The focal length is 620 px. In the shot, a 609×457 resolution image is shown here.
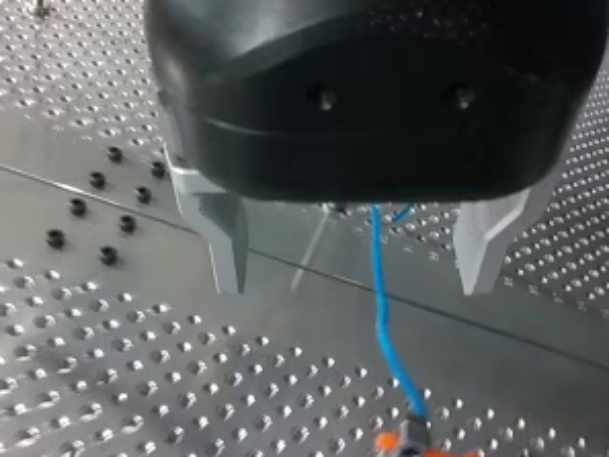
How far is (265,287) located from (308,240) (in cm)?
6.0

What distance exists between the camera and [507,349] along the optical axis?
41.1 centimetres

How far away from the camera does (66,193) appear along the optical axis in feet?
1.278

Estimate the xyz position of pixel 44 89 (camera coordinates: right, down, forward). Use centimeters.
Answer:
(-19.0, -10.2, 45.9)

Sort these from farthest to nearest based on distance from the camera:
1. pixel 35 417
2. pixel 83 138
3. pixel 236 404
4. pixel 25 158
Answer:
pixel 83 138
pixel 25 158
pixel 236 404
pixel 35 417

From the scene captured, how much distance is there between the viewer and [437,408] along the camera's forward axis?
35.7cm

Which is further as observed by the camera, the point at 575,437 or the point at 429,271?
the point at 429,271

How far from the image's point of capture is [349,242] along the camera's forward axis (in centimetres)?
44.3

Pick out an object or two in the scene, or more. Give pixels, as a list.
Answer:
- cable (378,296)

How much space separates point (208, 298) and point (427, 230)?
19.6cm

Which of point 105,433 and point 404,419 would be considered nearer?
point 105,433

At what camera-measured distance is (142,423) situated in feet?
0.960

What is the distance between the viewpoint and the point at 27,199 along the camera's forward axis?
376 millimetres

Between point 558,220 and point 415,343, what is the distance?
0.238 m

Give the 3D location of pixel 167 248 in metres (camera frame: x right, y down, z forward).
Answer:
(-0.084, 0.013, 0.382)

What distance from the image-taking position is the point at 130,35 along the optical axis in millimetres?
553

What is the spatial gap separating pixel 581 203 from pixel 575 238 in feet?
0.208

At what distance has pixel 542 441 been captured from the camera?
14.20 inches
